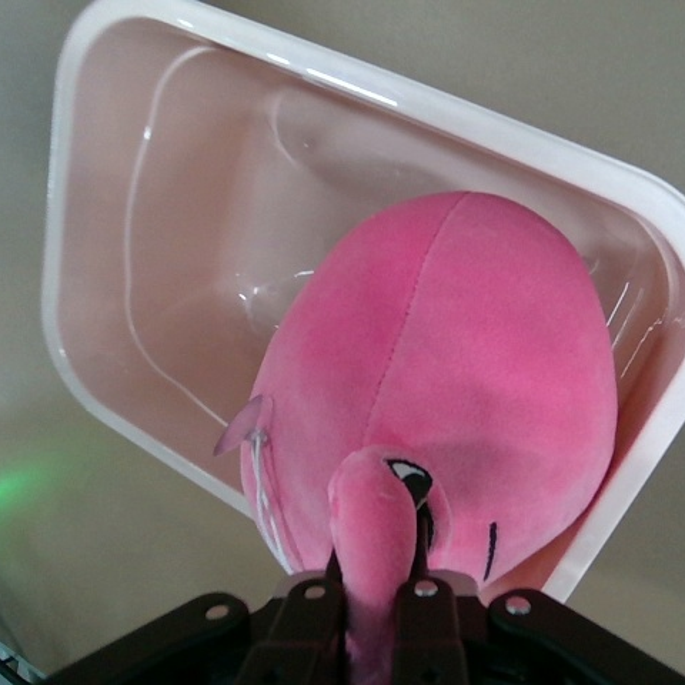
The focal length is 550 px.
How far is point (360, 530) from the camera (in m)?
0.118
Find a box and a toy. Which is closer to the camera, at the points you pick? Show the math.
Box: pixel (224, 146), depth ≈ 37.0 cm
Toy: pixel (437, 371), depth ≈ 16.6 cm
Compare the depths: 16.6 < 37.0
Closer to the camera: toy
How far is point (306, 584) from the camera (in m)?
0.119
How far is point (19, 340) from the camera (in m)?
0.551
